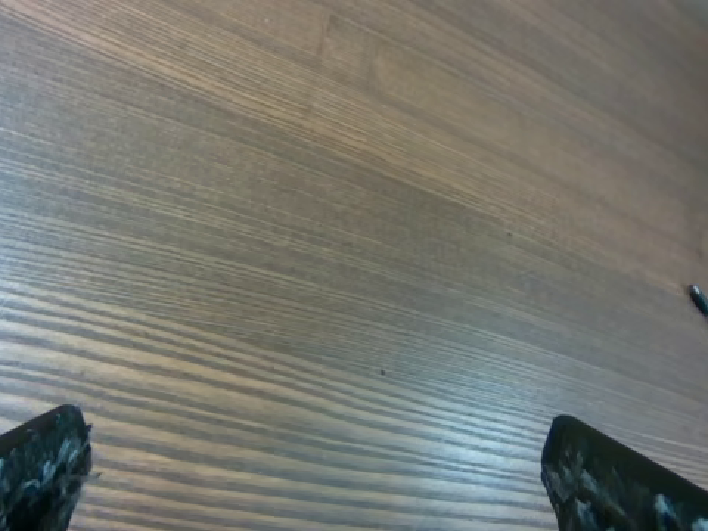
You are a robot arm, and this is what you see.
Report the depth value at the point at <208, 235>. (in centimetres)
22.6

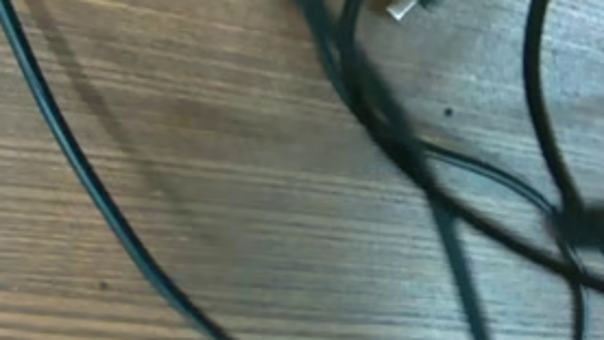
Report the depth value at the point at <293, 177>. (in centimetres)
18.2

